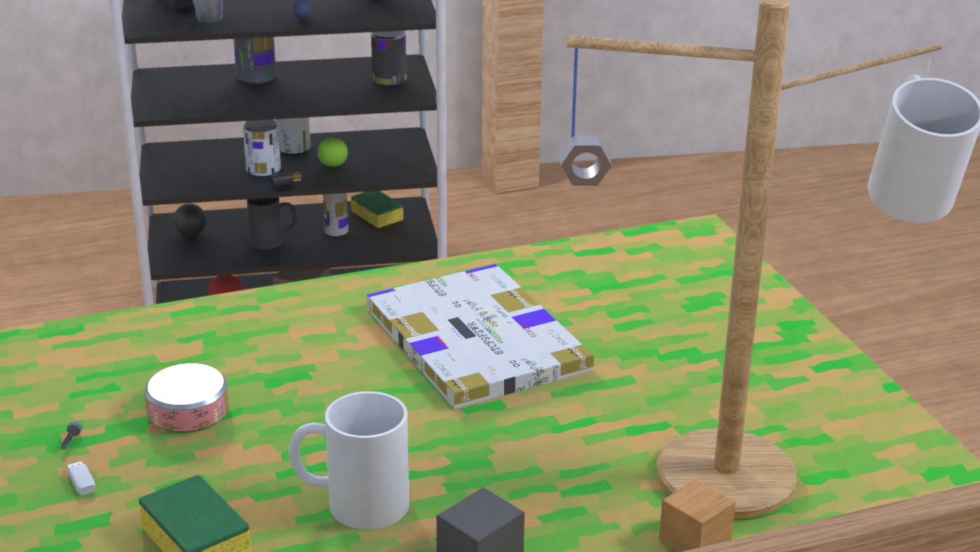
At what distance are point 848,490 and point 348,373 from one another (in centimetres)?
54.7

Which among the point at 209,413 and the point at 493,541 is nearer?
the point at 493,541

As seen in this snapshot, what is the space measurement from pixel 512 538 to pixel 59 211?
2.83m

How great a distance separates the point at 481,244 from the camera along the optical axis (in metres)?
3.83

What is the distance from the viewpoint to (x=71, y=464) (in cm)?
152.4

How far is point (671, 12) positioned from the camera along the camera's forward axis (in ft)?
13.44

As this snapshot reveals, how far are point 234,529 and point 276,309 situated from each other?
45.5cm

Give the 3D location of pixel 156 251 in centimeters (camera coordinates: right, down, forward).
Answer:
(-73.1, -5.3, 337.8)

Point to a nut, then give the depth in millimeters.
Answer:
(587, 174), 1350 millimeters

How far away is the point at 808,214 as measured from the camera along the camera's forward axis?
399.2 centimetres

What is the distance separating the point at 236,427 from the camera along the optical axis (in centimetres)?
159.6

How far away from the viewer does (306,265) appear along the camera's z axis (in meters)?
3.33

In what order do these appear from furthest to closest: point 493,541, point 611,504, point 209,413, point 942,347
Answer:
point 942,347
point 209,413
point 611,504
point 493,541

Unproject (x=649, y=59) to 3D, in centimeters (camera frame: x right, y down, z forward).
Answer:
(43.1, -58.4, 415.1)

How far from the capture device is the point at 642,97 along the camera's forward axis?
420.3 cm

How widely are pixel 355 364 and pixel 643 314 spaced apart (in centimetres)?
34.8

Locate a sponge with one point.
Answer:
(193, 519)

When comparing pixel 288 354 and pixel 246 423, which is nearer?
pixel 246 423

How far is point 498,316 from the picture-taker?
1.76m
